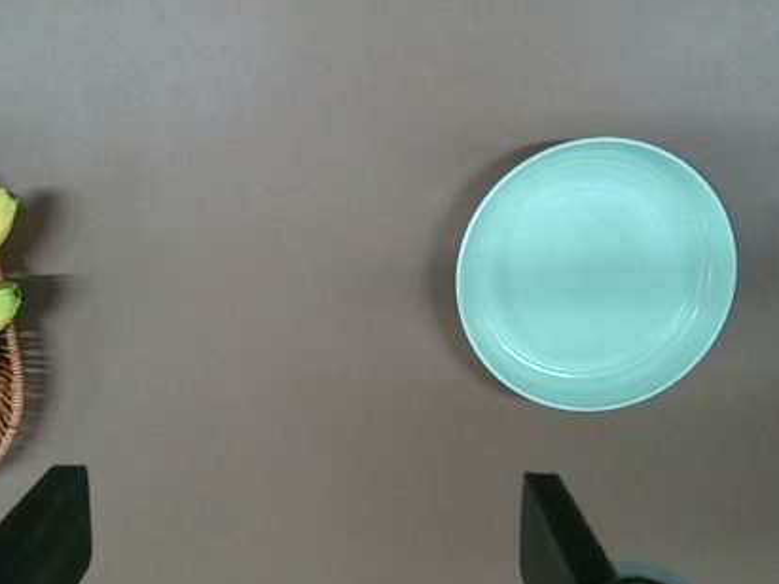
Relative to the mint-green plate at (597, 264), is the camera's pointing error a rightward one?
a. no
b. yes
a
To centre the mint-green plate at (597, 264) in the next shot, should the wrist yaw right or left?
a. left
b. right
b
